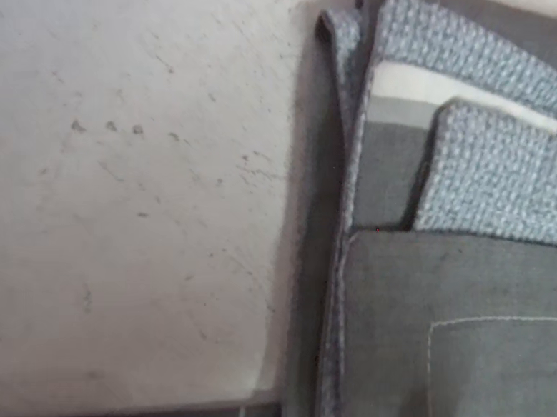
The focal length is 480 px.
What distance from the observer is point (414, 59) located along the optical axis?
0.105 metres

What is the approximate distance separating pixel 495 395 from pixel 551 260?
0.122ft

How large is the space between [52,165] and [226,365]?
0.055 metres

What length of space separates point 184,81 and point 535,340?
108 mm

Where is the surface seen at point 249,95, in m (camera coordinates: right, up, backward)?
(-0.005, 0.024, -0.110)

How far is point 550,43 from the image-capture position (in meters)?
0.113

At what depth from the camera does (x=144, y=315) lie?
0.111 meters

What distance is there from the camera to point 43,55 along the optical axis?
102mm

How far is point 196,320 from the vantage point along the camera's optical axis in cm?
11.4

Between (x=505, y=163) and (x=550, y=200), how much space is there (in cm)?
1.8

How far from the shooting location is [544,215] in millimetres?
118

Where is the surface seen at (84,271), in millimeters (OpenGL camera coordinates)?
(-39, -12, -108)

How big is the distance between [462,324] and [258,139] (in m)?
0.067

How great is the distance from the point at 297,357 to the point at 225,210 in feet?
0.123

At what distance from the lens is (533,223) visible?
0.387 feet

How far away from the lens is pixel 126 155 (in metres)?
0.107

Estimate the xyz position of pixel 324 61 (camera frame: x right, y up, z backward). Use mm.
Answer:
(11, 32, -111)

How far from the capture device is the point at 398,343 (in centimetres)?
11.8
